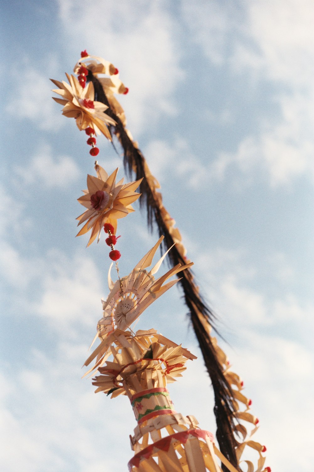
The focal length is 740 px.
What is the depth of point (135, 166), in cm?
364.8
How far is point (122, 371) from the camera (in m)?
2.416
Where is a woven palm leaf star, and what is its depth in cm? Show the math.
Pixel: (135, 292)
Endpoints: (99, 335), (170, 248)
Span in the image = sqrt((170 - 99)**2 + (335 - 248)**2) = 112 px
True span ~ 39.1 cm
Distance = focal length * true span / span in the image = 740 * 39.1 / 112 = 258.3 cm
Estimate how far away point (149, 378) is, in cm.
239.3
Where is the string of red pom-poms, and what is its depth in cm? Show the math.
Pixel: (111, 241)
Endpoints: (107, 222), (116, 260)
Span in the image = sqrt((116 - 107)**2 + (260 - 222)**2) = 39 px
True span ~ 14.3 cm
Distance = focal length * true span / span in the image = 740 * 14.3 / 39 = 271.3 cm
